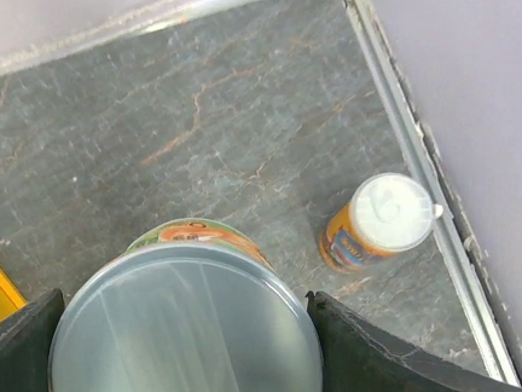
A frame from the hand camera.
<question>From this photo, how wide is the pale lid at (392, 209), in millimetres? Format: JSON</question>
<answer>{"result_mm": 64}</answer>
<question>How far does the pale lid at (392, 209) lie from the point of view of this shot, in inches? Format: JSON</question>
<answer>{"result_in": 15.0}</answer>
